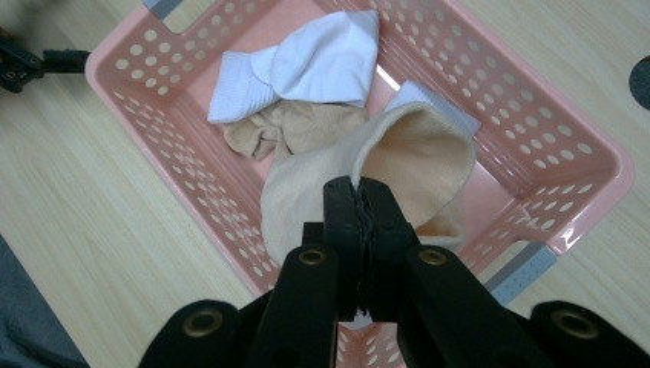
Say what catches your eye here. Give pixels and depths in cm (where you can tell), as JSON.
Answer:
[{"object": "crumpled tan sock", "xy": [296, 128], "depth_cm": 27.0}, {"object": "white sock", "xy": [322, 62], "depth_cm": 27.1}, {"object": "beige sock", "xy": [414, 161]}]

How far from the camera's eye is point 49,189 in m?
0.32

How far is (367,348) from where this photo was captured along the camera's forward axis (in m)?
0.23

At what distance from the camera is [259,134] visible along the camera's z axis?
275 millimetres

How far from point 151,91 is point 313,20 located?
0.15 metres

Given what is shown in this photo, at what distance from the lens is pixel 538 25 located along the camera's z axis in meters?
0.27

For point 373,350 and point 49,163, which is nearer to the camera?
point 373,350

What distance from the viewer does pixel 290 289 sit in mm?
63

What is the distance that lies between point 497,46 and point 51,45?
16.12 inches

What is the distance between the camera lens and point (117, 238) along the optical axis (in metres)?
0.31

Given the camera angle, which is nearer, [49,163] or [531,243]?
[531,243]

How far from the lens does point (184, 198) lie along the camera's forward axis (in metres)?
0.21

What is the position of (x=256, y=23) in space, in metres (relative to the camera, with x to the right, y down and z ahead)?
(-0.062, -0.147, 0.305)

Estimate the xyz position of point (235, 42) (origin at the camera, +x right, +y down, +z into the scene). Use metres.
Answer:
(-0.082, -0.130, 0.305)

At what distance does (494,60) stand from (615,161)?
0.09m

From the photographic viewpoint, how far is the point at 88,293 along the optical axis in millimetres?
305

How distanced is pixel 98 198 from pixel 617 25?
469 millimetres

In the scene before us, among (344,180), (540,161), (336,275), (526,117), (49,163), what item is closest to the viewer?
(336,275)
